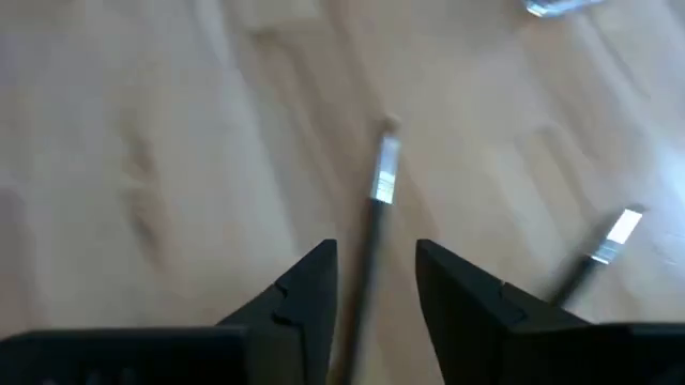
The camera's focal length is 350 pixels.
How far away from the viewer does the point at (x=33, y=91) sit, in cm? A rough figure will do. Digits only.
14

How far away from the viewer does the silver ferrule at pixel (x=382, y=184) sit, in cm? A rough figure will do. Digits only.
14

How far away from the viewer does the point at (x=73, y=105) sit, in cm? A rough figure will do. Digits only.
14

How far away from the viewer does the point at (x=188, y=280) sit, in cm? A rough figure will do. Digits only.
13

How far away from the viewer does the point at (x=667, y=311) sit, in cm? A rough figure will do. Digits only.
14

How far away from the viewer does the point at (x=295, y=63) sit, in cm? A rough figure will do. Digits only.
16

